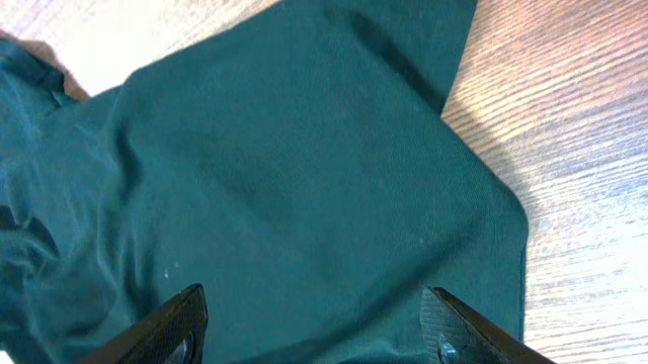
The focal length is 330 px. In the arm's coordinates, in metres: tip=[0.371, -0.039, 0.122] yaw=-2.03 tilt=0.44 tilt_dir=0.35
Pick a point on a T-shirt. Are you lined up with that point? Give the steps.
T-shirt: pixel (264, 175)
Going straight down, the gripper lands at: (386, 210)
Gap right in the picture: about -0.092 m
Gap up in the picture: about 0.019 m
Picture right, in the arm's axes = (cos(yaw), sin(yaw)) = (cos(-2.03), sin(-2.03)) = (-0.443, -0.896)
Picture up, in the arm's axes = (-sin(yaw), cos(yaw)) = (0.896, -0.443)
Move = gap right * picture right + gap up * picture up = -0.092 * (-0.443, -0.896) + 0.019 * (0.896, -0.443) = (0.058, 0.074) m
Target = tip + move = (0.371, -0.039) + (0.058, 0.074) = (0.429, 0.035) m
Length of the move = sqrt(0.058^2 + 0.074^2) = 0.094 m
Lined up (within 0.02 m)? 0.094 >= 0.02, so no
